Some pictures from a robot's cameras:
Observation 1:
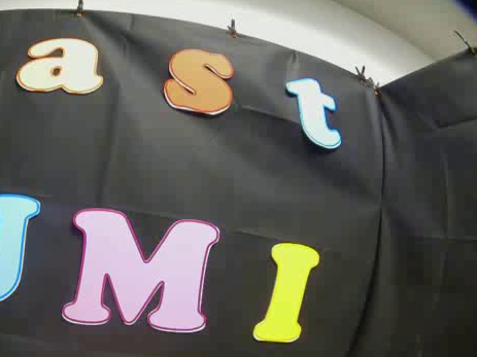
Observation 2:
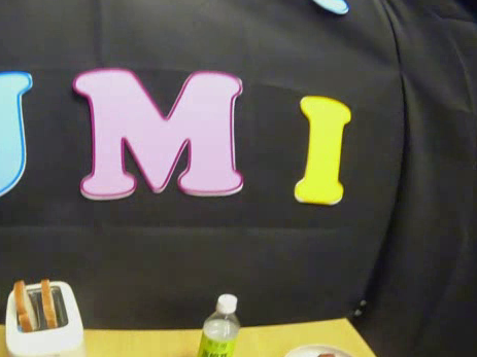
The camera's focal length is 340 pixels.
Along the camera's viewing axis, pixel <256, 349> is 0.643 m out.
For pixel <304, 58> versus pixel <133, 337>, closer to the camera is pixel <133, 337>.
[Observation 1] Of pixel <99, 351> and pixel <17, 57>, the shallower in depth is pixel <99, 351>.
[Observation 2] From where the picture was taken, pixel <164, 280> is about 0.712 m away.
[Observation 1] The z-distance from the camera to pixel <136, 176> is 0.752 m.
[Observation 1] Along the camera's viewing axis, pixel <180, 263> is 0.739 m out.
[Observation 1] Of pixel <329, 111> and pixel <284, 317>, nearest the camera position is pixel <284, 317>.
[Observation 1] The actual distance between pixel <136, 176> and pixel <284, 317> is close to 0.555 m.
